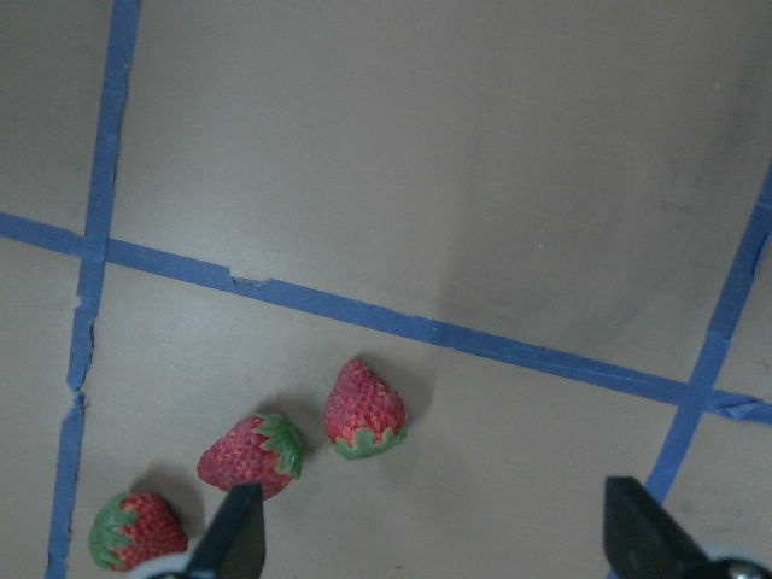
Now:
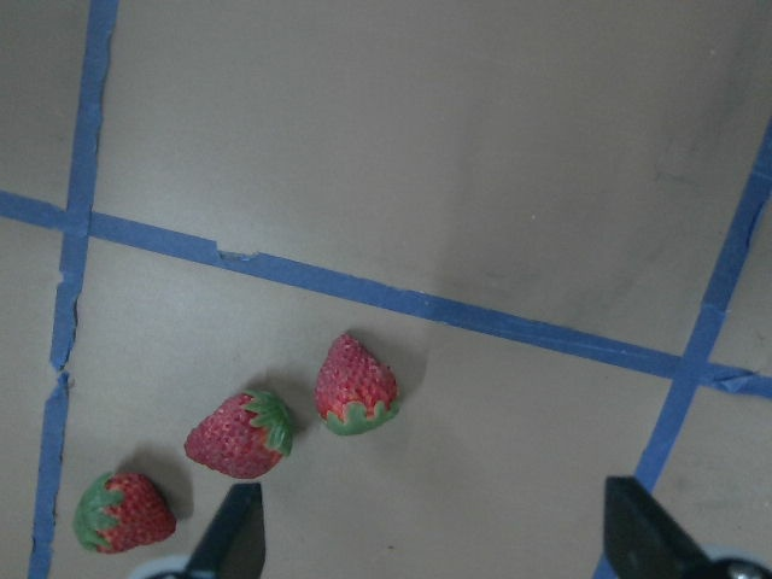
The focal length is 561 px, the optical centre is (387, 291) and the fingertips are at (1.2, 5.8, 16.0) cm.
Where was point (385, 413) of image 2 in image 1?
[393, 439]
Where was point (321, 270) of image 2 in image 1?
[331, 296]
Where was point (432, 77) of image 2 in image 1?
[441, 109]
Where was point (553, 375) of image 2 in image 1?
[558, 401]
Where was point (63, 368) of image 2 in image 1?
[79, 389]
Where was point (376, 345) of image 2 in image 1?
[385, 371]
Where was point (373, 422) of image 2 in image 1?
[381, 448]
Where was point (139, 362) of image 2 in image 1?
[153, 384]
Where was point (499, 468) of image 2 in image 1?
[506, 492]
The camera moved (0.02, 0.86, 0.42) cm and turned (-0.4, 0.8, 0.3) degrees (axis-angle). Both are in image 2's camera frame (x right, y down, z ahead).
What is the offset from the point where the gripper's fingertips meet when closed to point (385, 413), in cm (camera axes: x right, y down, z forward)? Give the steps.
Same point in image 1: (393, 439)
Lens distortion: small
With the camera's turn undone = (393, 439) rotated by (0.4, -0.8, -0.3) degrees = (386, 435)
Shift in y = 435 − 413 = 22 px
Pixels from centre = 435 − 291 = 144 px
Depth = (focal length × move down − pixels from centre × move ahead) / shift = (561 × 0.86 − 144 × 0.42) / 22 = (482.46 − 60.48) / 22 = 421.98 / 22 = 19.2 cm
Right of the camera = (x − centre x) × depth / focal length = (385 − 387) × 19.2 / 561 = -0.1 cm
Down from the camera = (y − centre y) × depth / focal length = (413 − 291) × 19.2 / 561 = 4.2 cm
From the fingertips = (right, down, depth) − fingertips = (-0.1, 4.2, 19.2) − (1.2, 5.8, 16.0) = (-1.3, -1.6, 3.2) cm
Between the fingers? no
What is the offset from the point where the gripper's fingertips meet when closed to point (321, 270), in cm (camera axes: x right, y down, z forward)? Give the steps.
Same point in image 1: (331, 296)
Lens distortion: small
With the camera's turn undone = (331, 296) rotated by (0.4, -0.8, -0.3) degrees = (323, 292)
Shift in y = 292 − 270 = 22 px
Pixels from centre = 292 − 291 = 1 px
Depth = (focal length × move down − pixels from centre × move ahead) / shift = (561 × 0.86 − 1 × 0.42) / 22 = (482.46 − 0.42) / 22 = 482.04 / 22 = 21.9 cm
Right of the camera = (x − centre x) × depth / focal length = (321 − 387) × 21.9 / 561 = -2.6 cm
Down from the camera = (y − centre y) × depth / focal length = (270 − 291) × 21.9 / 561 = -0.8 cm
From the fingertips = (right, down, depth) − fingertips = (-2.6, -0.8, 21.9) − (1.2, 5.8, 16.0) = (-3.8, -6.6, 5.9) cm
Between the fingers? no
